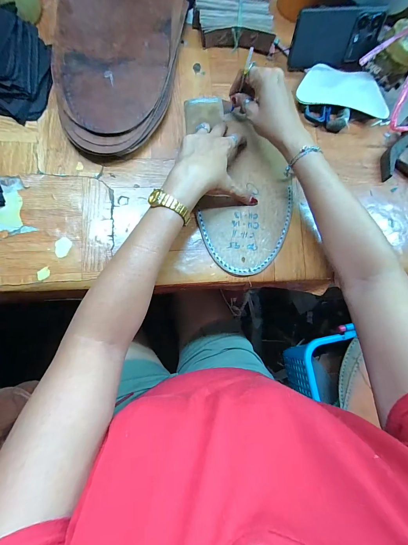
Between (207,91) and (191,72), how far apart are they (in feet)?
0.152

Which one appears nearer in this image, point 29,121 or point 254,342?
point 29,121

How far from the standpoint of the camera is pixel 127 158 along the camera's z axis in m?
0.415

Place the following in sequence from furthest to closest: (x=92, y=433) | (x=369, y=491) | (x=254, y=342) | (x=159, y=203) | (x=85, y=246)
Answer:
(x=254, y=342), (x=85, y=246), (x=159, y=203), (x=92, y=433), (x=369, y=491)

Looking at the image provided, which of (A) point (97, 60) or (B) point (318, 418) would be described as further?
(A) point (97, 60)

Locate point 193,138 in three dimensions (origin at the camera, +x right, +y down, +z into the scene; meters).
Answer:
(-0.015, -0.184, 0.365)

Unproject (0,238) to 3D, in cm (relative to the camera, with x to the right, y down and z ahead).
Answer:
(-27.9, -4.6, 36.4)

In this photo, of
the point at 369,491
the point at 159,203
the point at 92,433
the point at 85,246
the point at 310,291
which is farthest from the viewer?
the point at 310,291

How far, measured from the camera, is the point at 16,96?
0.394 metres

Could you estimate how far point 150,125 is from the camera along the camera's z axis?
0.411 meters

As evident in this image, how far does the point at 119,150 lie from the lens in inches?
15.28

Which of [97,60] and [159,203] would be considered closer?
[159,203]

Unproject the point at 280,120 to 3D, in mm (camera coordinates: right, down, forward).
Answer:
(104, -204, 359)

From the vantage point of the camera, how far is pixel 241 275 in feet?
1.296

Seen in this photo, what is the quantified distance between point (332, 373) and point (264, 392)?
0.325 meters

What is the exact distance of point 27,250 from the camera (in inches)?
14.42

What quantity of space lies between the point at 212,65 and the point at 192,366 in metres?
0.564

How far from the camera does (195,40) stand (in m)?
0.481

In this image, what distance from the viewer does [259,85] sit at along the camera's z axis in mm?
356

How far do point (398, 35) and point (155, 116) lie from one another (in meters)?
0.420

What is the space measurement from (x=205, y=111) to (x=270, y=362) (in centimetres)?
91.9

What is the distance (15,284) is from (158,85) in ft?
1.191

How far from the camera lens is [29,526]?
16.5 centimetres
